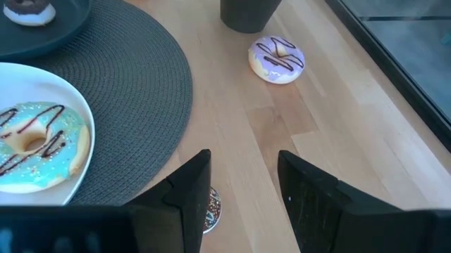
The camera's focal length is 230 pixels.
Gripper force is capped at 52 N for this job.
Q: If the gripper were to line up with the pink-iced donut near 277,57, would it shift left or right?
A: Right.
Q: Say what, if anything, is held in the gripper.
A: The gripper doesn't appear to be holding anything.
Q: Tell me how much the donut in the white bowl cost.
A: I can't tell its price from the photo.
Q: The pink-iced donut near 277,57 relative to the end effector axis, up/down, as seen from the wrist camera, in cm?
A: Up: 3 centimetres.
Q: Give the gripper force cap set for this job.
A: The gripper force cap is 52 N.
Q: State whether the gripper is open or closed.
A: It is open.
